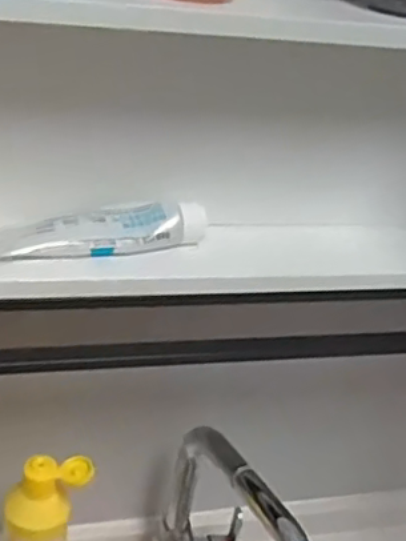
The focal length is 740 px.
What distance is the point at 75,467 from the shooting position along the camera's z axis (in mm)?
592

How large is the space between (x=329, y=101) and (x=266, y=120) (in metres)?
0.06

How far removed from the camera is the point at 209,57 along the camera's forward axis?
644 mm

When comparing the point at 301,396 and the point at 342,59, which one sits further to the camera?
the point at 301,396

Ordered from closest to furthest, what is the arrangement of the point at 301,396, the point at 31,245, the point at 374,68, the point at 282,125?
the point at 31,245 → the point at 374,68 → the point at 282,125 → the point at 301,396

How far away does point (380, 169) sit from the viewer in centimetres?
65.7

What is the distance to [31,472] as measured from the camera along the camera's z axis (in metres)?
0.59

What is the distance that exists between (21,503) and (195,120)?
35.7 cm

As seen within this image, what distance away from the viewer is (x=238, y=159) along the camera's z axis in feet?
2.26

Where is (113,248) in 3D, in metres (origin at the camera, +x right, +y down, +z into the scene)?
(-0.066, -0.017, 0.548)

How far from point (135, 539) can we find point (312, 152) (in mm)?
434

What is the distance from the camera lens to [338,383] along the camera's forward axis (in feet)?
3.49

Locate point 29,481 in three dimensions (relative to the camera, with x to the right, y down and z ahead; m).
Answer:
(-0.135, 0.163, 0.584)

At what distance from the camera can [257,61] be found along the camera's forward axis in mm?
632

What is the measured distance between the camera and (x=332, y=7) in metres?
0.57

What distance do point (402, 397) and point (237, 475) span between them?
483mm

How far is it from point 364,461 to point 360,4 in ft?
2.31

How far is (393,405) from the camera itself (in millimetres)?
1052

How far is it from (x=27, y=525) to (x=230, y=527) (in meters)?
0.24

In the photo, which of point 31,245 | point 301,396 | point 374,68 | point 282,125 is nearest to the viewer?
point 31,245

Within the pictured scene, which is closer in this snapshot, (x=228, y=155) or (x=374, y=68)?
(x=374, y=68)

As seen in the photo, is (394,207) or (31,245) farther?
(394,207)

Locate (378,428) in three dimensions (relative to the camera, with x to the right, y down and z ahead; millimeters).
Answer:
(238, 213, 1068)
